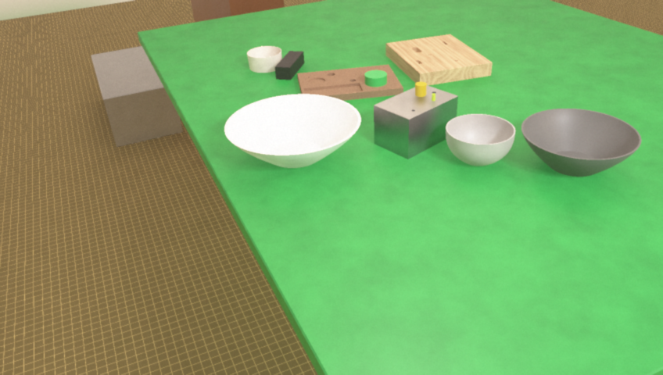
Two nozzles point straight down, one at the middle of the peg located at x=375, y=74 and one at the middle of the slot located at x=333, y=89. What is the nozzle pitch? 9 centimeters
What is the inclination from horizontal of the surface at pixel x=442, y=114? 90 deg
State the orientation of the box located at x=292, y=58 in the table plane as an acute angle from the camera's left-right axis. 75 deg
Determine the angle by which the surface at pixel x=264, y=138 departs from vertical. 51 deg
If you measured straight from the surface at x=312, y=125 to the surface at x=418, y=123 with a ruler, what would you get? 20 centimeters
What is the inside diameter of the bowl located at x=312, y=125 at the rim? 22 centimeters
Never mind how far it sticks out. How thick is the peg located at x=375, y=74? 5 centimeters
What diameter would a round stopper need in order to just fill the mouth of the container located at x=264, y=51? 8 centimeters
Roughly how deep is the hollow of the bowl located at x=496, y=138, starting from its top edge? 5 centimeters
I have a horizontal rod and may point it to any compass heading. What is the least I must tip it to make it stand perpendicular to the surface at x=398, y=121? 0 deg
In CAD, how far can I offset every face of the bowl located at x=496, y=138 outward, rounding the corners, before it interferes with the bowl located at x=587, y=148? 1 centimeter
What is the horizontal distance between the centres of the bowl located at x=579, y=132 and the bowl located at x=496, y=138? 15 centimeters
